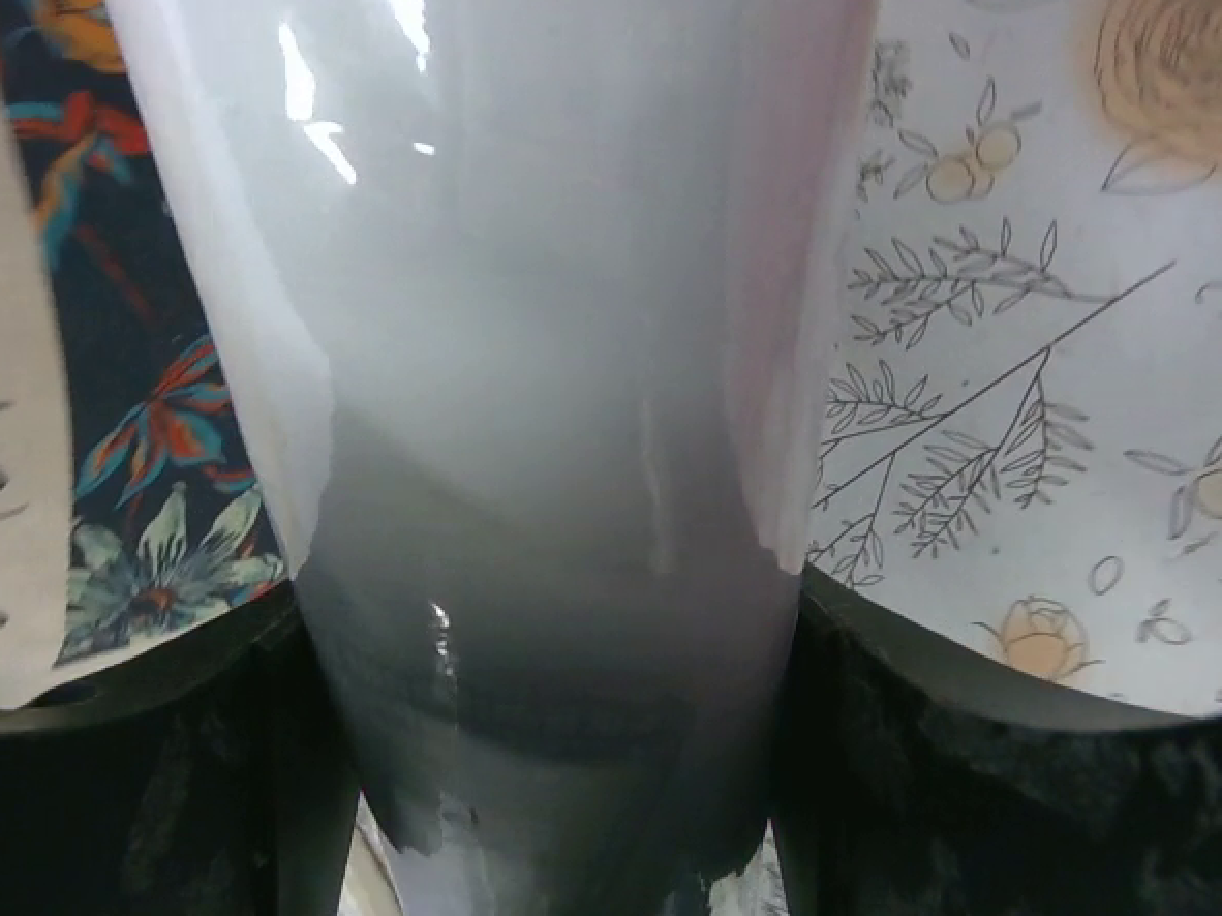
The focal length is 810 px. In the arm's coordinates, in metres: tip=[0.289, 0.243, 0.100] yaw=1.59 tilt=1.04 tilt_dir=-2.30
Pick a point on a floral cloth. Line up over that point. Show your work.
Floral cloth: pixel (172, 532)
Spot straight below the gripper: (824, 474)
Error right in the image: about -0.142 m
Error up in the image: about -0.026 m
Image right, in the arm's axes = (cos(yaw), sin(yaw)) = (cos(1.59), sin(1.59)) = (-0.019, 1.000)
Image up, in the arm's axes = (-sin(yaw), cos(yaw)) = (-1.000, -0.019)
Move = error right * image right + error up * image up = -0.142 * (-0.019, 1.000) + (-0.026) * (-1.000, -0.019) = (0.029, -0.142) m
New position = tip + move = (0.289, 0.243) + (0.029, -0.142) = (0.318, 0.101) m
Distance to move = sqrt(0.029^2 + (-0.142)^2) = 0.145 m
Lined up already (within 0.02 m)? 0.145 >= 0.02, so no
